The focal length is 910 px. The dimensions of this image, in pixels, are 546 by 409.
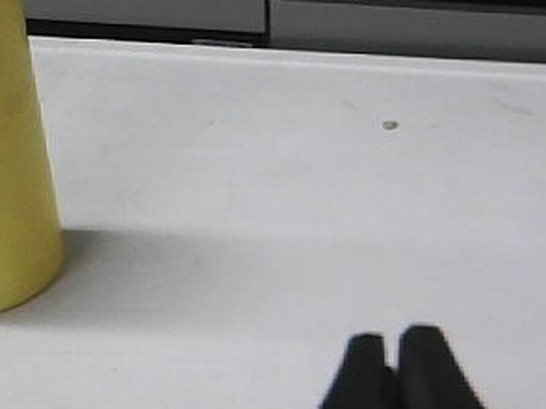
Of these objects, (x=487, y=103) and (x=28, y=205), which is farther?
(x=487, y=103)

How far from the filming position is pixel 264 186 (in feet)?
1.505

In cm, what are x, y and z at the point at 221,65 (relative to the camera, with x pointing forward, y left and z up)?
(57.3, 3.2, 8.6)

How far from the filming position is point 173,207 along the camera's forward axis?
0.445 metres

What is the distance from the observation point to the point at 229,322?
1.232 feet

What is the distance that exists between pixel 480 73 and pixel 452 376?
483 mm

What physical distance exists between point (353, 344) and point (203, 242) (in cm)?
31.8

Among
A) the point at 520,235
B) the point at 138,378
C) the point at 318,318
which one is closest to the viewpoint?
the point at 138,378

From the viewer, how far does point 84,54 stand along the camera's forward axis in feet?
1.926

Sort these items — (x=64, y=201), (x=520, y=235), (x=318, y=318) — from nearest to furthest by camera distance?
(x=318, y=318) < (x=520, y=235) < (x=64, y=201)

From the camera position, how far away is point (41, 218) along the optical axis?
1.246 ft

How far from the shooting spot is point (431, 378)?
0.098m

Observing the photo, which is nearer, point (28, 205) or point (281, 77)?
point (28, 205)

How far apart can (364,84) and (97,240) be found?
202mm

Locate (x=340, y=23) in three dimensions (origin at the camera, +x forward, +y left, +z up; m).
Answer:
(0.588, -0.043, 0.117)

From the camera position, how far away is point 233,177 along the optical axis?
1.528ft

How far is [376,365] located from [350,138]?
400 millimetres

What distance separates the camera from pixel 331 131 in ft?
1.650

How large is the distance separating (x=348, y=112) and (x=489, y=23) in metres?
0.126

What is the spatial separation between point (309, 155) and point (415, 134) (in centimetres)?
6.2

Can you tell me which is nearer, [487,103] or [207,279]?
[207,279]

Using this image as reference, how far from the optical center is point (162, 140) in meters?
0.499

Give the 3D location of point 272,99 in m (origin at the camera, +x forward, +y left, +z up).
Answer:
(0.535, 0.001, 0.061)
